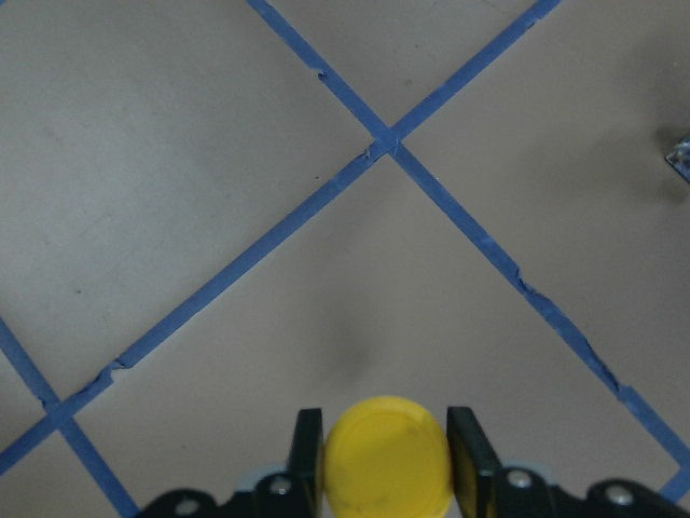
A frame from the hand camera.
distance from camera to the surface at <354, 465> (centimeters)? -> 14.4
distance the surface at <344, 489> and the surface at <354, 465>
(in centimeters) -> 0.7
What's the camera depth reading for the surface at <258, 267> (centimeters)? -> 28.6
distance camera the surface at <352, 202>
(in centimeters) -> 29.0
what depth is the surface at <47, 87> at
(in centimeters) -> 31.0
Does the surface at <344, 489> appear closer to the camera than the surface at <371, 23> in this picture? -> yes
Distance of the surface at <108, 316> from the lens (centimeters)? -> 28.6
